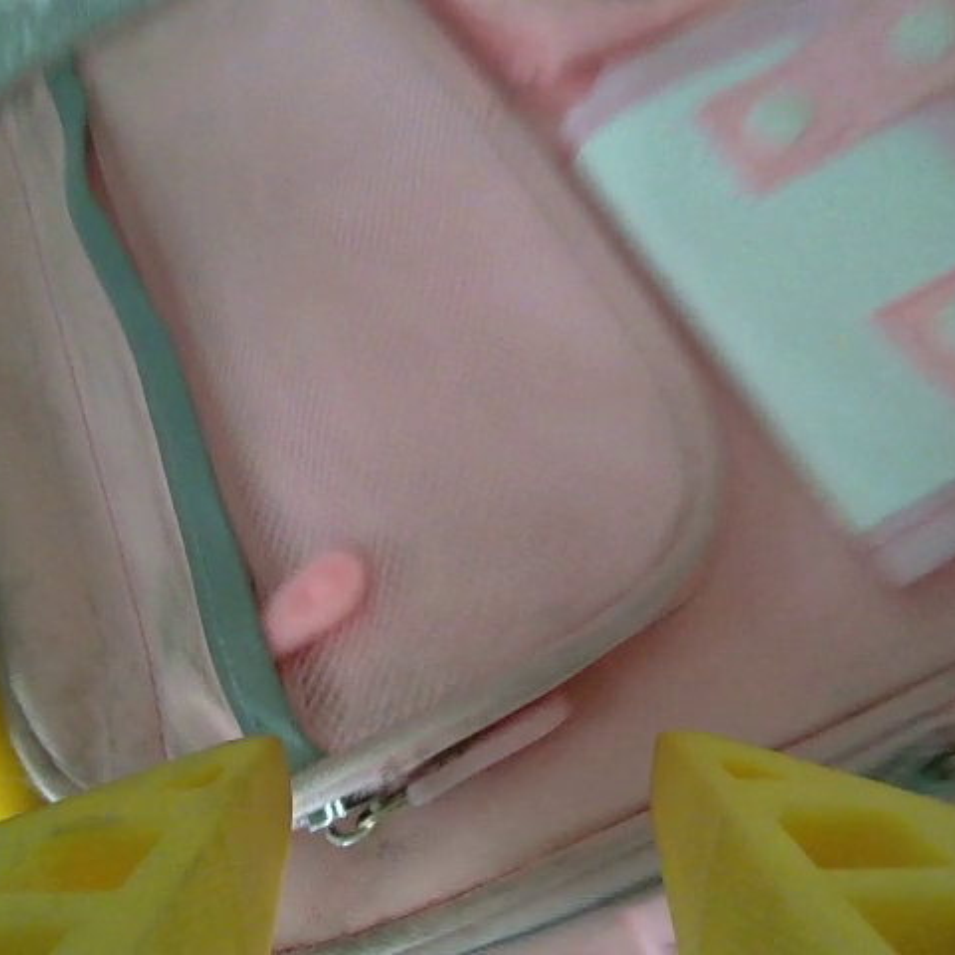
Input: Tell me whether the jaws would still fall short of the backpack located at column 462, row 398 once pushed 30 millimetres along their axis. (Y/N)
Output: Y
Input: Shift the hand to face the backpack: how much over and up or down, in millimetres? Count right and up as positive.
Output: (0, 22)
